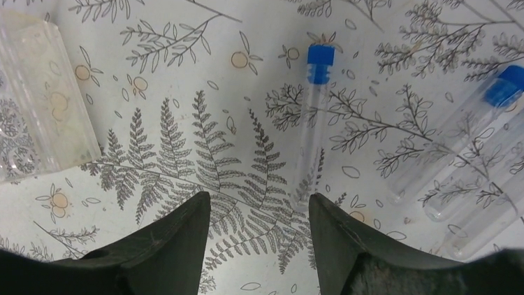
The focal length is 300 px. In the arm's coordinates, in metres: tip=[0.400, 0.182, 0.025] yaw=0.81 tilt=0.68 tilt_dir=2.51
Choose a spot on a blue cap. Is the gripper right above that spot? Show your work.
Blue cap: at (515, 74)
Spot straight below the gripper: (263, 186)
Gap right in the image ~ 0.116 m
Gap up in the image ~ 0.058 m
Image right, in the arm's axes = (cos(yaw), sin(yaw)) = (cos(0.81), sin(0.81)) = (0.689, 0.724)
Image up, in the arm's axes = (-sin(yaw), cos(yaw)) = (-0.724, 0.689)
Move = gap right * image right + gap up * image up = 0.116 * (0.689, 0.724) + 0.058 * (-0.724, 0.689) = (0.038, 0.124) m
Target = tip + move = (0.400, 0.182) + (0.038, 0.124) = (0.438, 0.306) m
Length of the move = sqrt(0.038**2 + 0.124**2) = 0.130 m
Lined up (within 0.02 m)? 0.130 >= 0.02, so no
